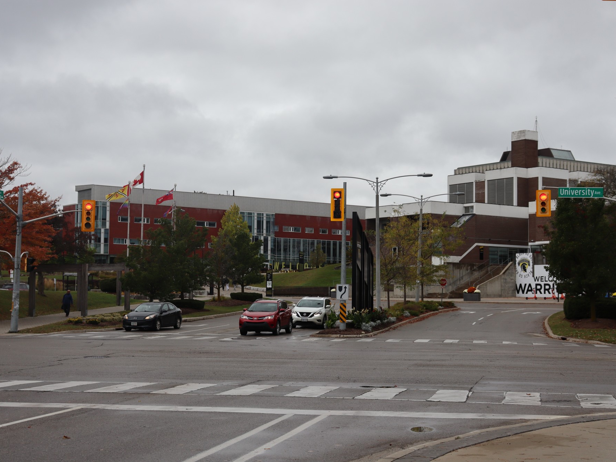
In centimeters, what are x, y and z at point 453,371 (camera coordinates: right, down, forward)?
(354, 339, 1606)

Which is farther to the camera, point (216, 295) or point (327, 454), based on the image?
point (216, 295)

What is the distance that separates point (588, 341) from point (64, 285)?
181ft

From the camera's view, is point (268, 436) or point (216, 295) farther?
point (216, 295)

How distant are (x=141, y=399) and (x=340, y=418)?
3.76 meters

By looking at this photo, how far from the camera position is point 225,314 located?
46219 mm

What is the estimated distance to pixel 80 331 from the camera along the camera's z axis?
31.8 meters

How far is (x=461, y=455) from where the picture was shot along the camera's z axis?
6999 millimetres

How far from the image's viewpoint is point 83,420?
957cm

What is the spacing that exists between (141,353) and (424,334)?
14506mm

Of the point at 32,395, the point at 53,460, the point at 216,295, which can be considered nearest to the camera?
the point at 53,460

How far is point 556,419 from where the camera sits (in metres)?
9.56

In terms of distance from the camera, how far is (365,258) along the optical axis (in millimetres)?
35193

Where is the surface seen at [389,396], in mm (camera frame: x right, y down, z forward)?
(1482, 3009, 12041)

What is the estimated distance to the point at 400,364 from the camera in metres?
17.5

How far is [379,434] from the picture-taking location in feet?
28.6

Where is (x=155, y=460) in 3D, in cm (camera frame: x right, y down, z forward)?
(-168, 253, 726)

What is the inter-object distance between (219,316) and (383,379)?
3178 centimetres

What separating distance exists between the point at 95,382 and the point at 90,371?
2182mm

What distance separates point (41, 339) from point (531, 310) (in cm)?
3493

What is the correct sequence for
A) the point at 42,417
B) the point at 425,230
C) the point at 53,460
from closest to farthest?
the point at 53,460
the point at 42,417
the point at 425,230

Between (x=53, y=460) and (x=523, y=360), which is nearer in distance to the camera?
(x=53, y=460)

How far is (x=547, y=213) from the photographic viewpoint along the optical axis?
92.9ft
